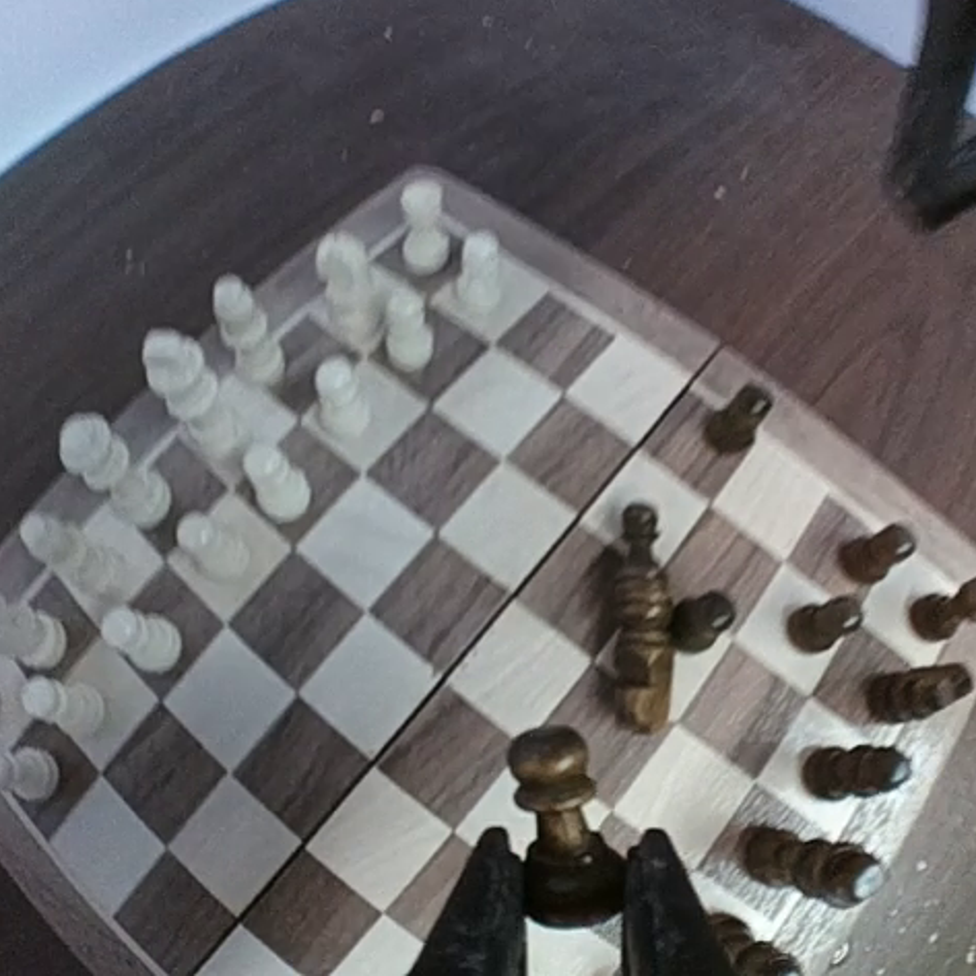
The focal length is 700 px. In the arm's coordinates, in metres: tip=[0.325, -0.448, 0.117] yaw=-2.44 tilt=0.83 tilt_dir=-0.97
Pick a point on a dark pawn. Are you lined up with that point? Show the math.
Dark pawn: pixel (574, 871)
Going straight down, the gripper lands at: (576, 861)
Error right in the picture ≈ -0.001 m
Error up in the picture ≈ 0.000 m
Picture right, in the arm's axes = (cos(yaw), sin(yaw)) = (cos(-2.44), sin(-2.44)) = (-0.764, -0.645)
Picture up, in the arm's axes = (-sin(yaw), cos(yaw)) = (0.645, -0.764)
Move = error right · picture right + error up · picture up = -0.001 · (-0.764, -0.645) + 0.000 · (0.645, -0.764) = (0.001, 0.001) m
Goal = tip + move = (0.325, -0.448) + (0.001, 0.001) = (0.326, -0.447) m
Distance to move = √(0.001² + 0.001²) = 0.001 m
Lined up (within 0.02 m)? 0.001 < 0.02, so yes
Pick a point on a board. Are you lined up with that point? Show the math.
Board: pixel (275, 805)
Going straight down, the gripper lands at: (576, 861)
Error right in the picture ≈ -0.073 m
Error up in the picture ≈ 0.000 m
Picture right, in the arm's axes = (cos(yaw), sin(yaw)) = (cos(-2.44), sin(-2.44)) = (-0.764, -0.645)
Picture up, in the arm's axes = (-sin(yaw), cos(yaw)) = (0.645, -0.764)
Move = error right · picture right + error up · picture up = -0.073 · (-0.764, -0.645) + 0.000 · (0.645, -0.764) = (0.056, 0.047) m
Goal = tip + move = (0.325, -0.448) + (0.056, 0.047) = (0.381, -0.401) m
Distance to move = √(0.056² + 0.047²) = 0.073 m
Lined up (within 0.02 m)? 0.073 ≥ 0.02, so no
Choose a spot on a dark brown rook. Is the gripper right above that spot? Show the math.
Dark brown rook: pixel (935, 615)
Going straight down, the gripper lands at: (576, 861)
Error right in the picture ≈ 0.123 m
Error up in the picture ≈ 0.057 m
Picture right, in the arm's axes = (cos(yaw), sin(yaw)) = (cos(-2.44), sin(-2.44)) = (-0.764, -0.645)
Picture up, in the arm's axes = (-sin(yaw), cos(yaw)) = (0.645, -0.764)
Move = error right · picture right + error up · picture up = 0.123 · (-0.764, -0.645) + 0.057 · (0.645, -0.764) = (-0.057, -0.123) m
Goal = tip + move = (0.325, -0.448) + (-0.057, -0.123) = (0.268, -0.571) m
Distance to move = √((-0.057)² + (-0.123)²) = 0.136 m
Lined up (within 0.02 m)? 0.136 ≥ 0.02, so no
